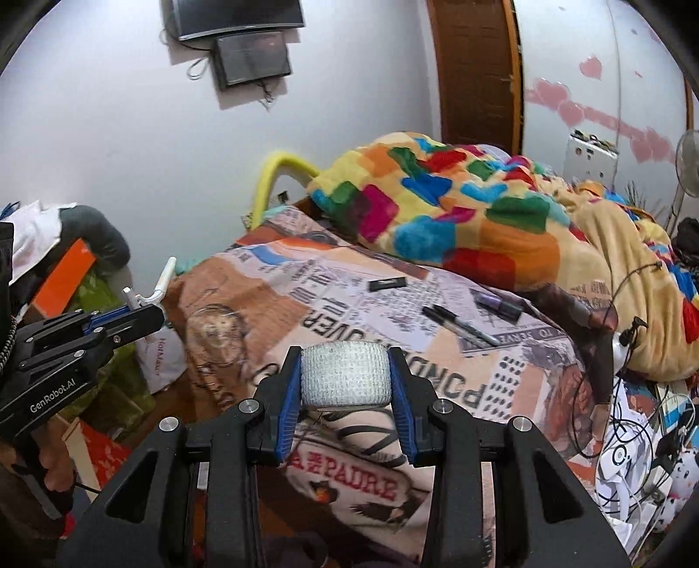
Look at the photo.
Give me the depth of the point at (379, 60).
It's roughly 1498 mm from the lens.
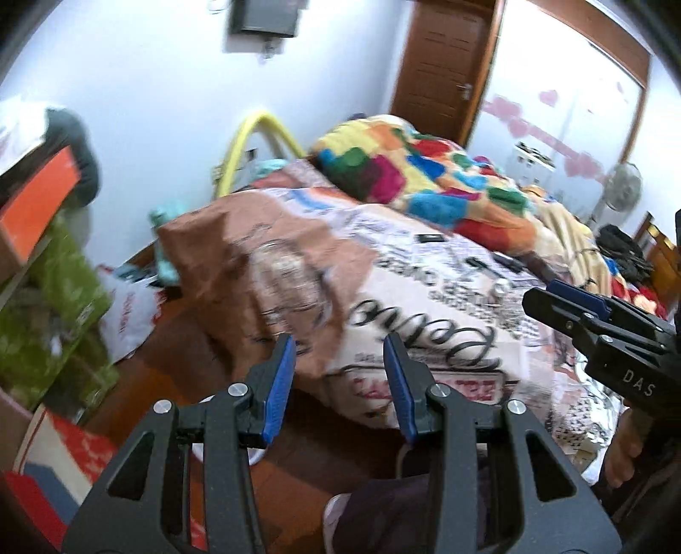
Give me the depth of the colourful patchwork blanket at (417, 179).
It's roughly 789 mm from the lens.
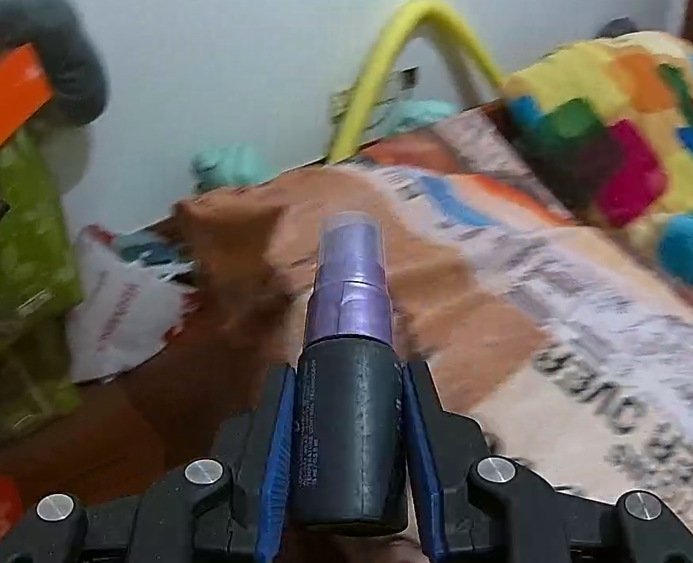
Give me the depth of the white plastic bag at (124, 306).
It's roughly 915 mm from the lens.
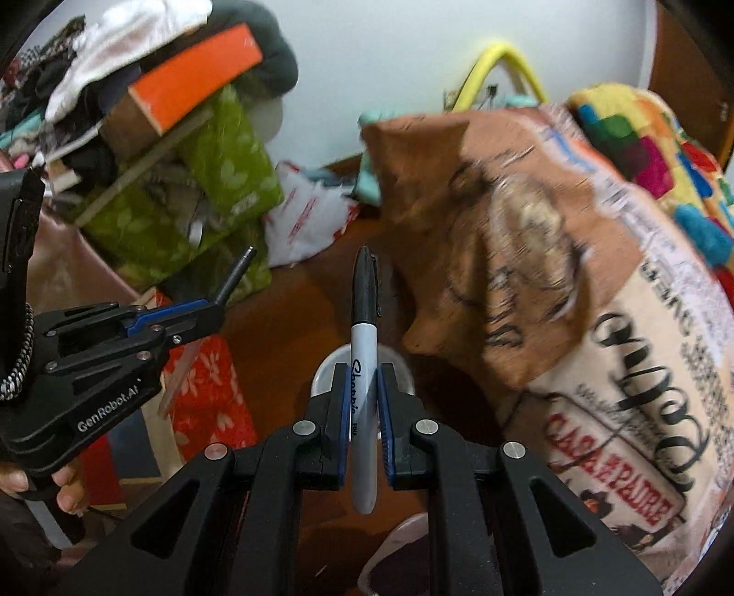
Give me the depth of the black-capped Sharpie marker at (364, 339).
It's roughly 123 mm from the lens.
